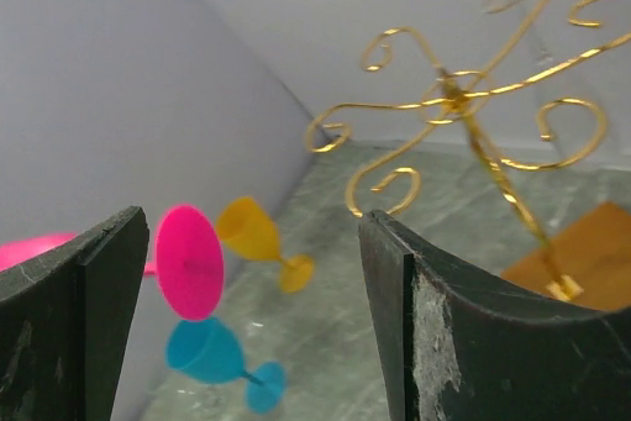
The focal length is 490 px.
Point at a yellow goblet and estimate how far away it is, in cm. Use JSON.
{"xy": [247, 232], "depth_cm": 73.3}
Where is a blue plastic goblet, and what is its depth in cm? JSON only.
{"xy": [204, 350], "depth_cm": 60.5}
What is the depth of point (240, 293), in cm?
89.9
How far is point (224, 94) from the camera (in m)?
0.92
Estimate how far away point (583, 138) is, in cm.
62.5
